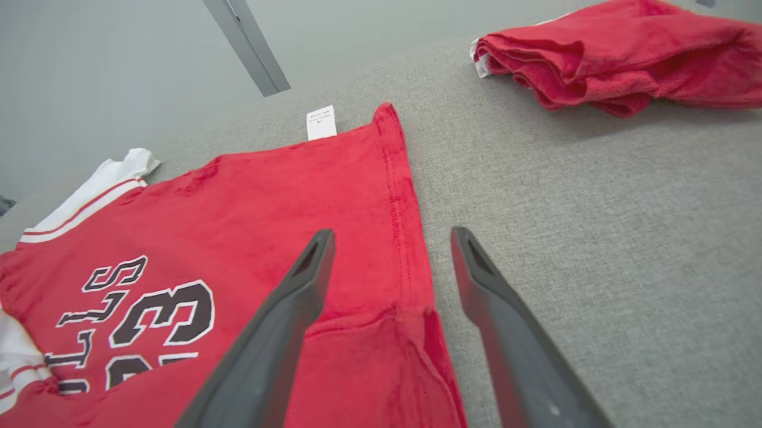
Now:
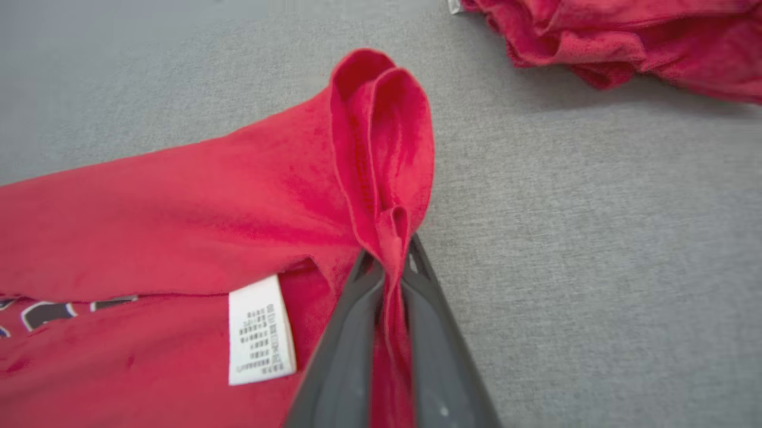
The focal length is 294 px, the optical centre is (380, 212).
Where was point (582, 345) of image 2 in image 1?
[667, 325]
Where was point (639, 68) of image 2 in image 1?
[654, 95]
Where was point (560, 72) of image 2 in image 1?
[587, 109]
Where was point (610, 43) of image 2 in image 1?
[626, 81]
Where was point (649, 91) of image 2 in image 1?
[666, 112]
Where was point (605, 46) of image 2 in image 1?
[622, 83]
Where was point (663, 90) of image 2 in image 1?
[678, 109]
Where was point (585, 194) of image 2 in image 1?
[634, 200]
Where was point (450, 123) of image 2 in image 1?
[502, 160]
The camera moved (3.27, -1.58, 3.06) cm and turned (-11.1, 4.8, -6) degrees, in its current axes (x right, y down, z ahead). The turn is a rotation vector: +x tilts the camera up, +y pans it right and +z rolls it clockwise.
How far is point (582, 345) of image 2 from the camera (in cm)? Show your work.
Match in image 1: (667, 325)
Lens distortion: too large to triangulate
Estimated depth ≈ 11.7 cm
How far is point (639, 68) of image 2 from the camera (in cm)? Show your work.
Match in image 1: (654, 95)
Lens distortion: too large to triangulate
Estimated depth ≈ 13.8 cm
